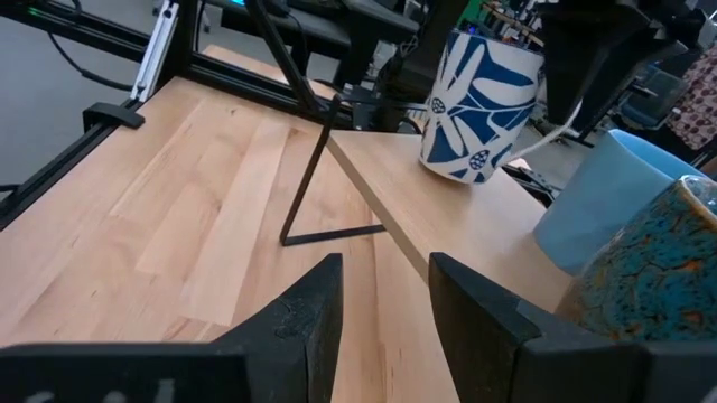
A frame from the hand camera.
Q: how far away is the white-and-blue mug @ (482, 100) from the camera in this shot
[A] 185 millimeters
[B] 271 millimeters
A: [B]
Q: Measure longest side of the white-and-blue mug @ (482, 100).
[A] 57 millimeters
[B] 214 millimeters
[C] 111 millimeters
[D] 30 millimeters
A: [C]
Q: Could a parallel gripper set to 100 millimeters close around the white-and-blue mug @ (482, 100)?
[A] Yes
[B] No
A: [A]
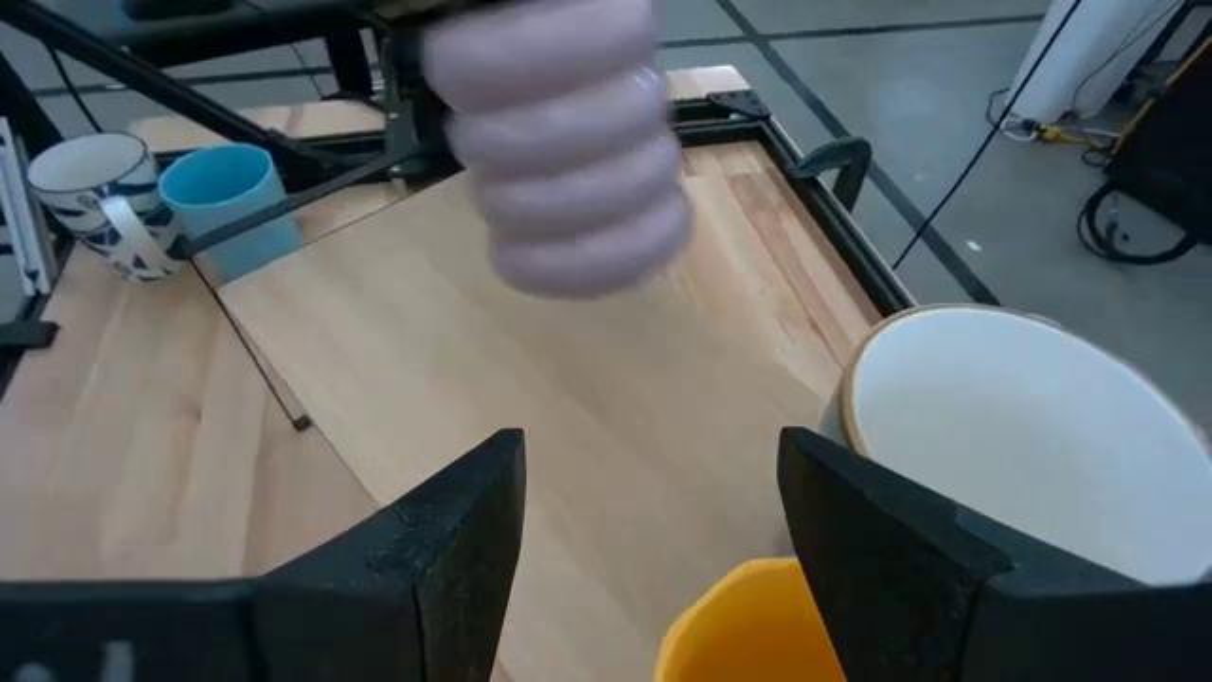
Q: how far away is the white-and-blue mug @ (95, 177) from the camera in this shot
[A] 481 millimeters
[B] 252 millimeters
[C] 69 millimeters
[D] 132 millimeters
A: [A]
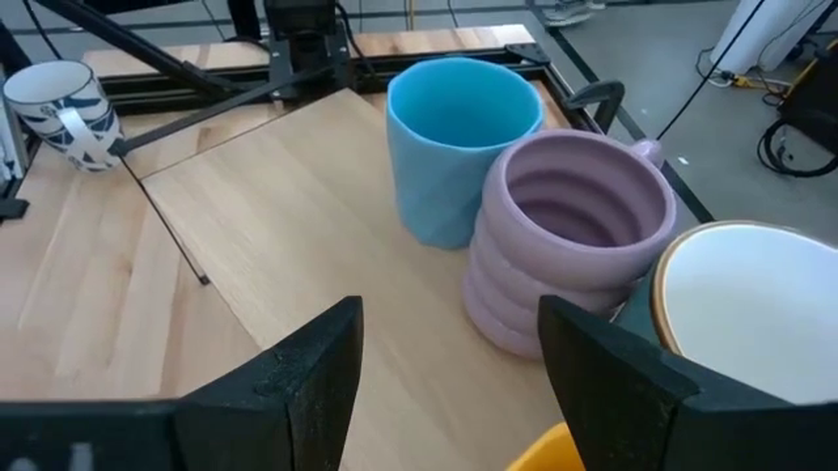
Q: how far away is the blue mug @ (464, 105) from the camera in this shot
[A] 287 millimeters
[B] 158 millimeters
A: [A]
